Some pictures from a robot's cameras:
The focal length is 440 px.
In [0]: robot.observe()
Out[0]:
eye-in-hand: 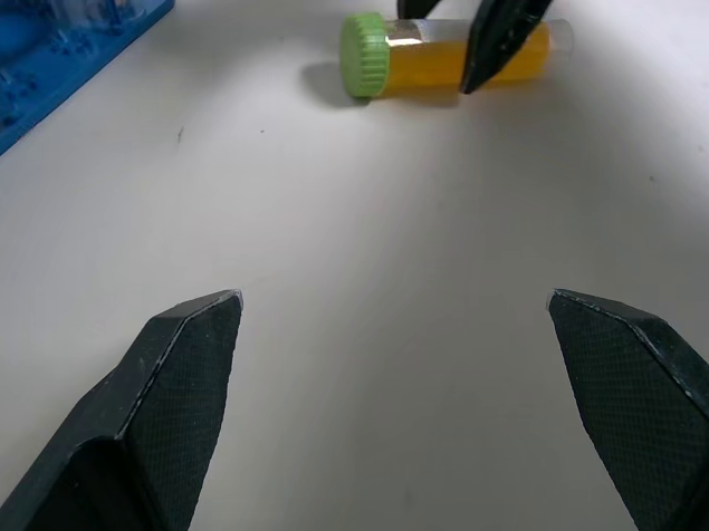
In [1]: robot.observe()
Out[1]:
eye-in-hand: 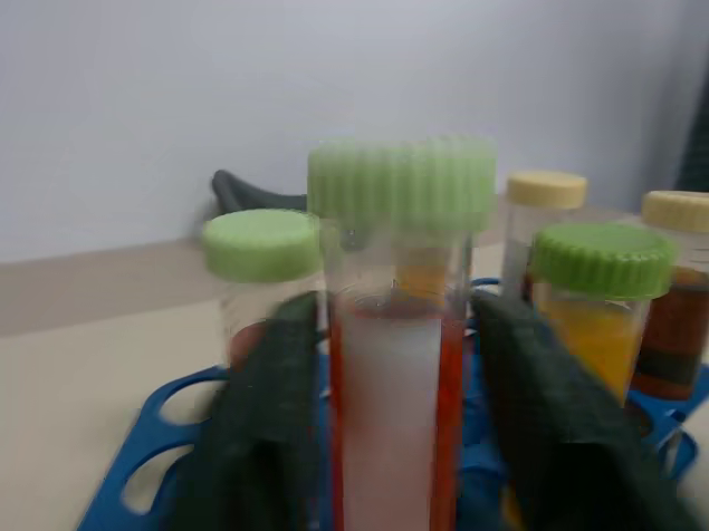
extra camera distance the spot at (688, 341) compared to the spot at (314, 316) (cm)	6.2
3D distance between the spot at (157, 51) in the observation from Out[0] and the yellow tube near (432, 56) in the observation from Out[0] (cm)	12.9
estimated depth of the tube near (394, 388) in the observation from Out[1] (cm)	8.9
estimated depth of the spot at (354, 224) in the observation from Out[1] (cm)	7.7
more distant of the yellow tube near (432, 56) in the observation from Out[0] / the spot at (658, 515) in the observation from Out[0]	yellow tube near (432, 56) in the observation from Out[0]
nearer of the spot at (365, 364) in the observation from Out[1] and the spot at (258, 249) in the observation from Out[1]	spot at (365, 364) in the observation from Out[1]
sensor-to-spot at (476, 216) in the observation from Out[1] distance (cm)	7.9
